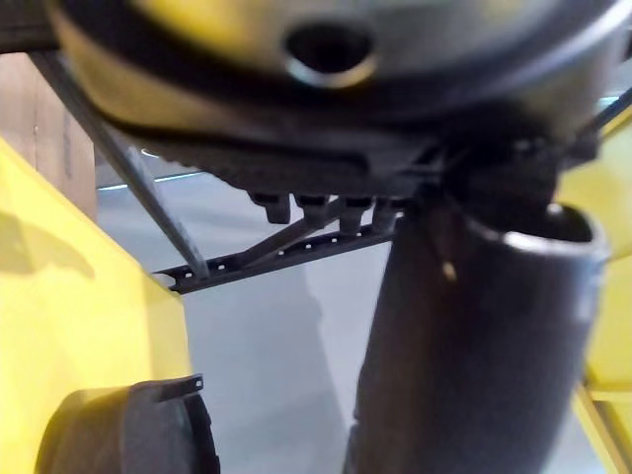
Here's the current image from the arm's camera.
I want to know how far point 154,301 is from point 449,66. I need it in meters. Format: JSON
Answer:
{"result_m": 0.459}
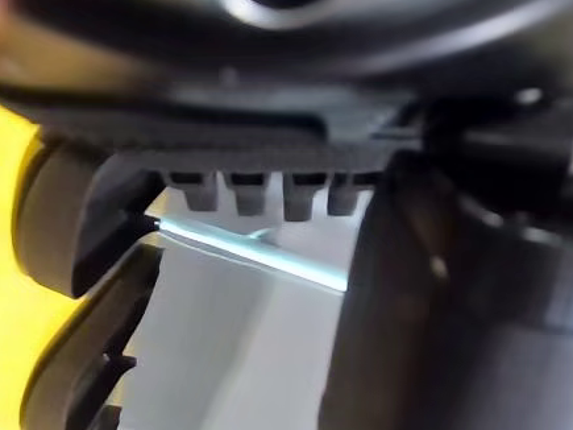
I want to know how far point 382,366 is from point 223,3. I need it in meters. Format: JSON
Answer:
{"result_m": 0.055}
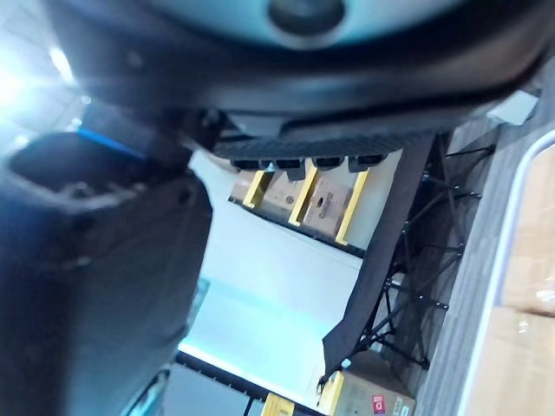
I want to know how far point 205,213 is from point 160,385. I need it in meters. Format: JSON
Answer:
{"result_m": 0.052}
